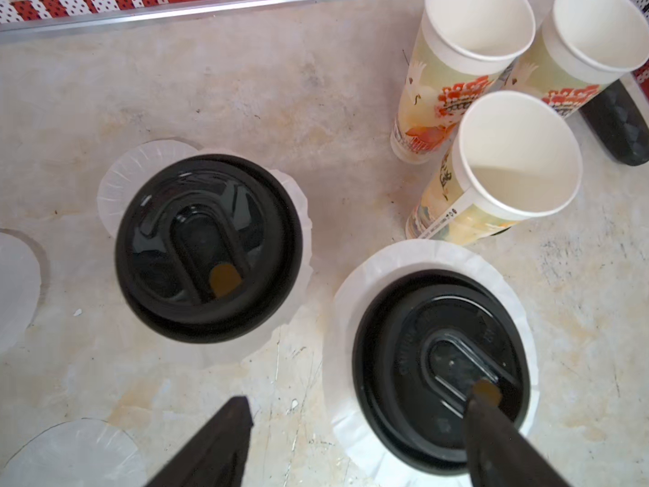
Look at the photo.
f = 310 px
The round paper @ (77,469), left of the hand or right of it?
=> left
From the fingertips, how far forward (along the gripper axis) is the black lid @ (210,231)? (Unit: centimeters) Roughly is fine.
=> 7 cm
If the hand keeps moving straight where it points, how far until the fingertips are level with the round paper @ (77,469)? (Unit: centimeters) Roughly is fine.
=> 9 cm
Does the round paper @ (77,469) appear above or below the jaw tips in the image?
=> below
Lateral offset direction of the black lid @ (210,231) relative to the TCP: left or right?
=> left
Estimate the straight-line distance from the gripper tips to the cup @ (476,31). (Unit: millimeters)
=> 300 mm
